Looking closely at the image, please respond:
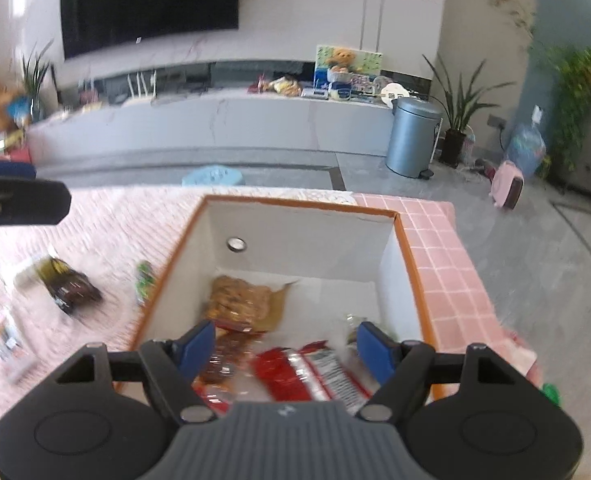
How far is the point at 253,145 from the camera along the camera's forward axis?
1.681 m

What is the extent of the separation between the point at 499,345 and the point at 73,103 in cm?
257.3

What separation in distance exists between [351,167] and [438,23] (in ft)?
3.727

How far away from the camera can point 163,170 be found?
4.891 feet

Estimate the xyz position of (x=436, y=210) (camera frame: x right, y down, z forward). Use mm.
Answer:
(281, -60, 564)

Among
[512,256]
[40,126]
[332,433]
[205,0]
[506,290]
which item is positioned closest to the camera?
[332,433]

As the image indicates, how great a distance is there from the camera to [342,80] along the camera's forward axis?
1557 millimetres

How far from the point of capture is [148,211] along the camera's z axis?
0.493 m

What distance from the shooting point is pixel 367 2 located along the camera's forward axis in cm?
133.7

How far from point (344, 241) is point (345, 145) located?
1445mm

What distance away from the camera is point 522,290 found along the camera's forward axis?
0.961 meters

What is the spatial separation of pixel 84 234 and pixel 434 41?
200.6cm

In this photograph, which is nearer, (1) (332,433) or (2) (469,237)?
(1) (332,433)

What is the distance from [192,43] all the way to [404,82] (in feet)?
4.302

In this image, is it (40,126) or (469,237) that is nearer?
(469,237)

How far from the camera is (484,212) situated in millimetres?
1360

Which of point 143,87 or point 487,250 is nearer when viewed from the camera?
point 487,250

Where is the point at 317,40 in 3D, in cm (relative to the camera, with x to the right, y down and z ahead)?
(13.6, -116.1, 150.8)

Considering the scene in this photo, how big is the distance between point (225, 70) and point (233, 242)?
1.702 metres

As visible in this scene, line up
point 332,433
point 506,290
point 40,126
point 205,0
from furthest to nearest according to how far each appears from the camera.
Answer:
point 40,126 → point 205,0 → point 506,290 → point 332,433

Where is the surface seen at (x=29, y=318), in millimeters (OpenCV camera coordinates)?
(-371, 104, 296)

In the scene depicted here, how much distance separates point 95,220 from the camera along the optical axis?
0.468 metres

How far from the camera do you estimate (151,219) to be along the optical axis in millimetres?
478
